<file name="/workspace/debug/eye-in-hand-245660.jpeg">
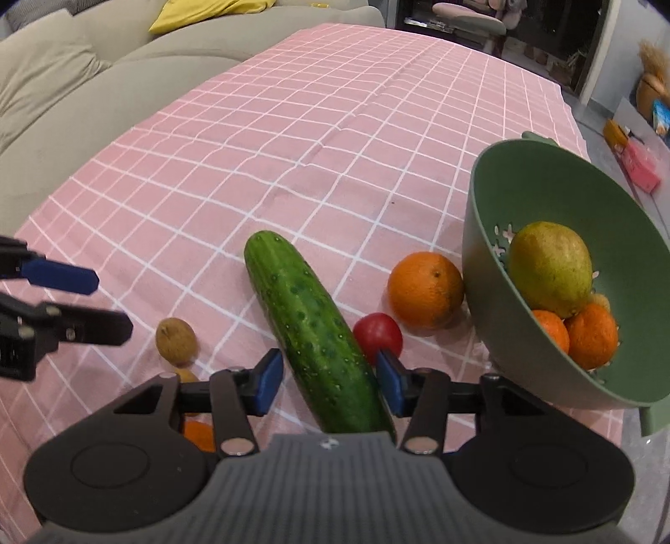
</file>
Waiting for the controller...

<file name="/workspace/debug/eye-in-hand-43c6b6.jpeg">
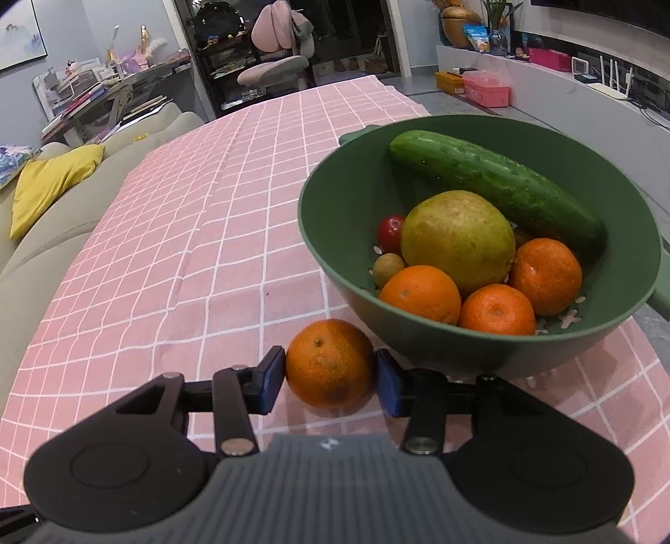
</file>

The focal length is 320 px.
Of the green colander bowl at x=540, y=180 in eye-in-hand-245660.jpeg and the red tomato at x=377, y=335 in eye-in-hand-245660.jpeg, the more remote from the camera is the green colander bowl.
